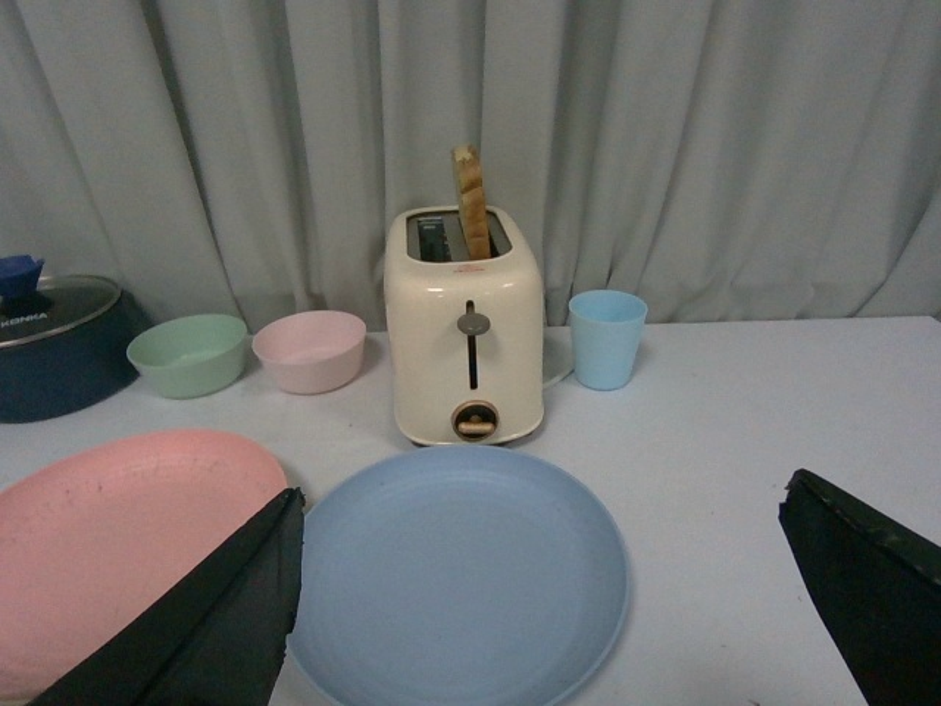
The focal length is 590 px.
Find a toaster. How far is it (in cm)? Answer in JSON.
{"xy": [462, 315], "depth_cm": 44.3}
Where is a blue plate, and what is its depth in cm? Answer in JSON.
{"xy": [465, 567], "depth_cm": 39.8}
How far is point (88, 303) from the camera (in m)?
0.59
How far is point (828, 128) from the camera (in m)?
0.58
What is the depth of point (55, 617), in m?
0.37
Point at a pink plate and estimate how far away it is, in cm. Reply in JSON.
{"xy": [115, 521], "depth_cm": 44.3}
